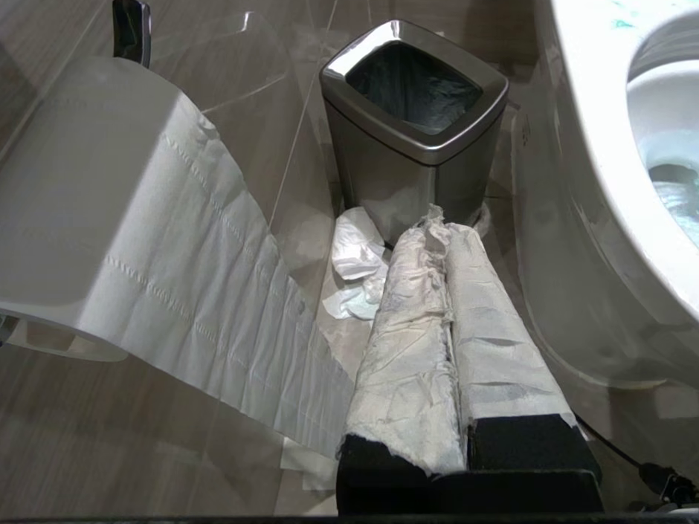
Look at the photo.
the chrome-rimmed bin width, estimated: 24 cm
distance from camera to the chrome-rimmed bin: 59 cm
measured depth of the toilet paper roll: 15 cm
